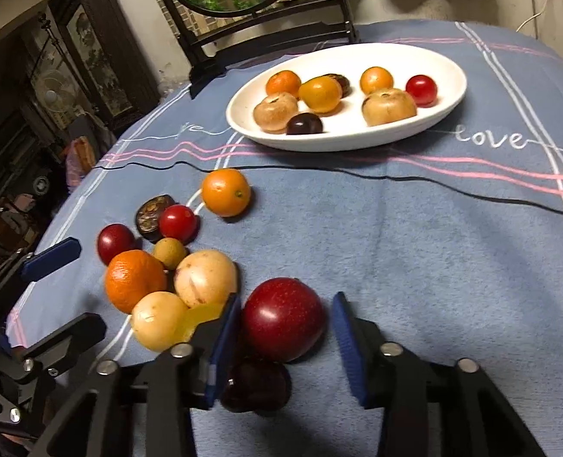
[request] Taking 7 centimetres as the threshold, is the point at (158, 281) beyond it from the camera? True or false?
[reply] true
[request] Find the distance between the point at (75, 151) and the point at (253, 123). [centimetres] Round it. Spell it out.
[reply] two hundred six centimetres
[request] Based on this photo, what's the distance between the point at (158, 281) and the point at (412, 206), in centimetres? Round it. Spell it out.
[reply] seventeen centimetres
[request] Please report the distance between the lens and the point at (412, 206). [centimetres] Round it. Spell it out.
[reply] fifteen centimetres
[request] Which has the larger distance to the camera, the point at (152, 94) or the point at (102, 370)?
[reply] the point at (152, 94)
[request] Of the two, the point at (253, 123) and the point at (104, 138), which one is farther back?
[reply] the point at (104, 138)
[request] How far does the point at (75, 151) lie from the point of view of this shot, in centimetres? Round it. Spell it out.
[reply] one hundred fifty-two centimetres
